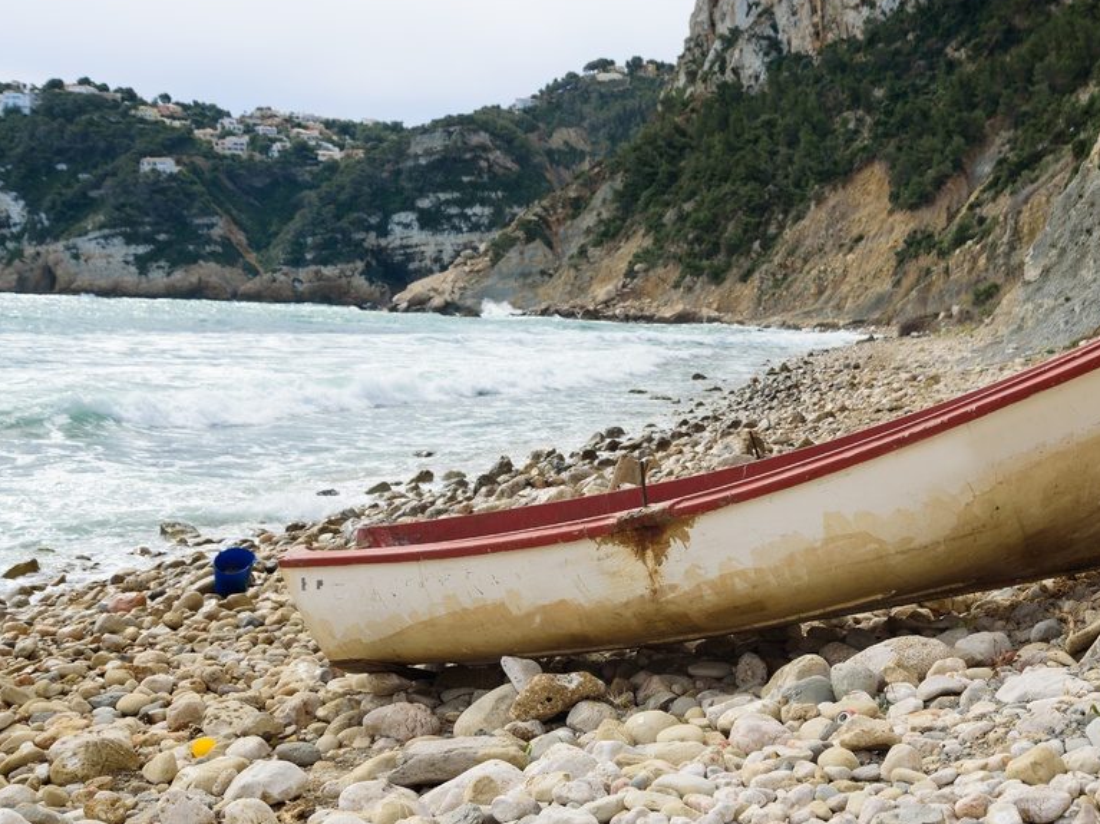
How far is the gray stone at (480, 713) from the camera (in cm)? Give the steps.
Opposite edges: (451, 733), (516, 693)
Actual span ≈ 33.3 cm
Span in the image = √((516 - 451)² + (733 - 693)²) = 76 px
Focal length ≈ 940 px
Distance = focal length · actual span / span in the image = 940 · 33.3 / 76 = 411.9 cm
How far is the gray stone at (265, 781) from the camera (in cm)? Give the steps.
Opposite edges: (231, 781), (306, 787)
Actual span ≈ 29.0 cm
Span in the image = √((306 - 231)² + (787 - 781)²) = 75 px
Distance = focal length · actual span / span in the image = 940 · 29.0 / 75 = 363.5 cm
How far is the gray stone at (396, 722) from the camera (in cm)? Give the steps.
Opposite edges: (365, 730), (435, 714)
Actual span ≈ 32.8 cm
Span in the image = √((435 - 365)² + (730 - 714)²) = 72 px
Distance = focal length · actual span / span in the image = 940 · 32.8 / 72 = 428.2 cm
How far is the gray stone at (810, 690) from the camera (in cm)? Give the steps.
Opposite edges: (779, 696), (832, 686)
Actual span ≈ 20.5 cm
Span in the image = √((832 - 779)² + (696 - 686)²) = 54 px
Distance = focal length · actual span / span in the image = 940 · 20.5 / 54 = 356.9 cm
